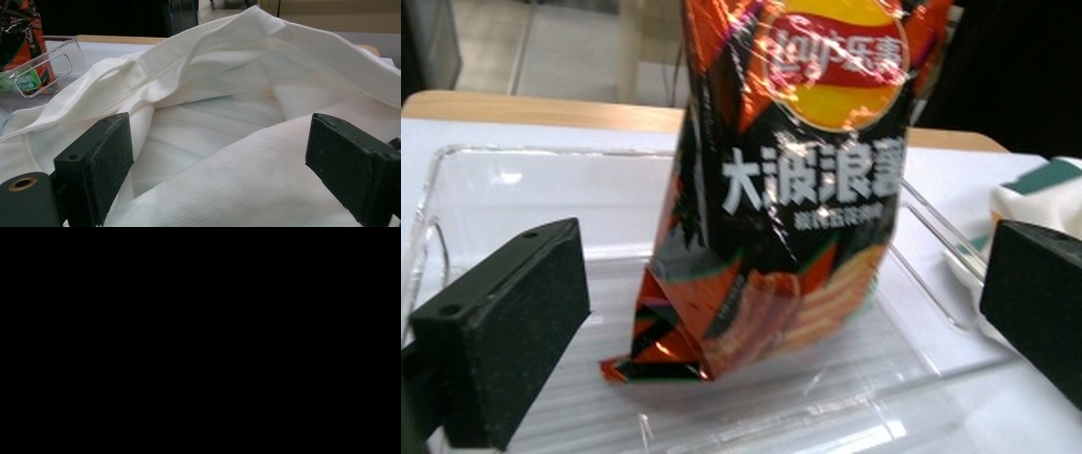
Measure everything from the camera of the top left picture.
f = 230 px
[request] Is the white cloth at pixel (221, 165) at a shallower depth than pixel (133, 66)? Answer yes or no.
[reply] yes
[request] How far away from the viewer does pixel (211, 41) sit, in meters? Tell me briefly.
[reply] In this image, the depth of pixel (211, 41) is roughly 0.192m.
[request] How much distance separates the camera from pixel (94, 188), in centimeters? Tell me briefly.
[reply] The depth of pixel (94, 188) is 6.8cm.
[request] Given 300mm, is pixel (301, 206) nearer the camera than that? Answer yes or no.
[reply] yes
